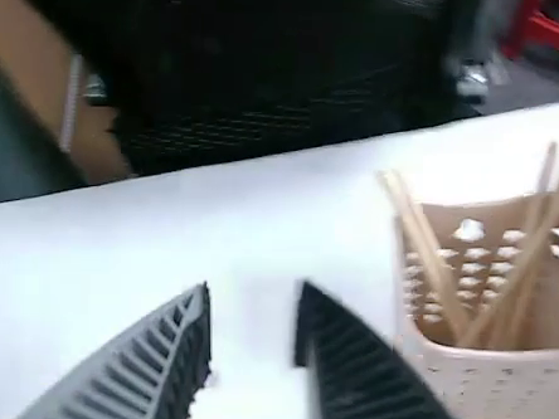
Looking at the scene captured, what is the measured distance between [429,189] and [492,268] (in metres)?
0.133

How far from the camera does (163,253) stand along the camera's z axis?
1.432 ft

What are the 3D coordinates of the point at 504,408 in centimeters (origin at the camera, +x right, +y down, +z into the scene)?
(10.5, 9.3, 28.5)

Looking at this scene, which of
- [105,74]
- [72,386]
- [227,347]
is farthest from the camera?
[105,74]

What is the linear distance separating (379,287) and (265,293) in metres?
0.079

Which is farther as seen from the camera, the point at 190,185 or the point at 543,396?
the point at 190,185

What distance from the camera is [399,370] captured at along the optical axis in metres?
0.099

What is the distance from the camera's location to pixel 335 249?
1.388 feet

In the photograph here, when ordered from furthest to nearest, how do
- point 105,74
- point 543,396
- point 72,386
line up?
1. point 105,74
2. point 543,396
3. point 72,386

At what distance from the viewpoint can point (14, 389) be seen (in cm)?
38.9

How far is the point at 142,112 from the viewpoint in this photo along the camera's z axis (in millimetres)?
623

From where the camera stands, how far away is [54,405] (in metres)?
0.087

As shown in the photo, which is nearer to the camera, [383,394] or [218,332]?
[383,394]

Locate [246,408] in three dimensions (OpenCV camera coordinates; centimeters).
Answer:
(-2.2, 12.6, 37.0)

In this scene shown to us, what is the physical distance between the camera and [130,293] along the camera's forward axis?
42.1 centimetres

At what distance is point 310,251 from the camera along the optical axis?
42.5cm

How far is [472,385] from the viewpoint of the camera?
261mm

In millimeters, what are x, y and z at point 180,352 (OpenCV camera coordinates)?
(-18, 27, 106)

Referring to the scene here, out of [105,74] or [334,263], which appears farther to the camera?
[105,74]

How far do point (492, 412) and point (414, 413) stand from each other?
8.97 inches

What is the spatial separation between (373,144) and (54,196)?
0.885 ft

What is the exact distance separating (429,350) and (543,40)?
149.4 centimetres

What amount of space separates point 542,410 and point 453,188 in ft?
0.612
